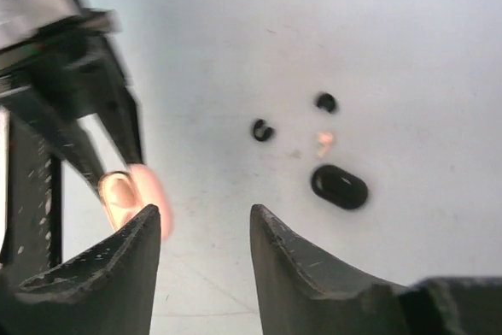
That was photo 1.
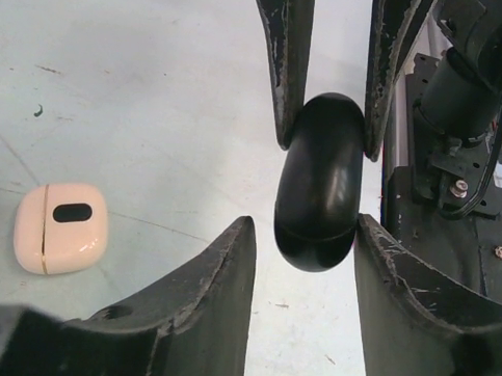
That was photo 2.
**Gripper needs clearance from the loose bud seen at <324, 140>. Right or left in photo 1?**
left

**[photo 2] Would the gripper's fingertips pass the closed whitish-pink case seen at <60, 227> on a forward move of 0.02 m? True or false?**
false

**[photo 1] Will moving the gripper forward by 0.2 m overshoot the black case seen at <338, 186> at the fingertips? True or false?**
true

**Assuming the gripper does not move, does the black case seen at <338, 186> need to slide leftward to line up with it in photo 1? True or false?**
true

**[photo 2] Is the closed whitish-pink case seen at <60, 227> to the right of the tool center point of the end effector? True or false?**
false

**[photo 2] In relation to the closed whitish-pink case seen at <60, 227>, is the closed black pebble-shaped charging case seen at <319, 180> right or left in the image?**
right

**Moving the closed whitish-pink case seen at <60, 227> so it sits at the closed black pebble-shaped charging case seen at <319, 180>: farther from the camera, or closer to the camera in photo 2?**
closer

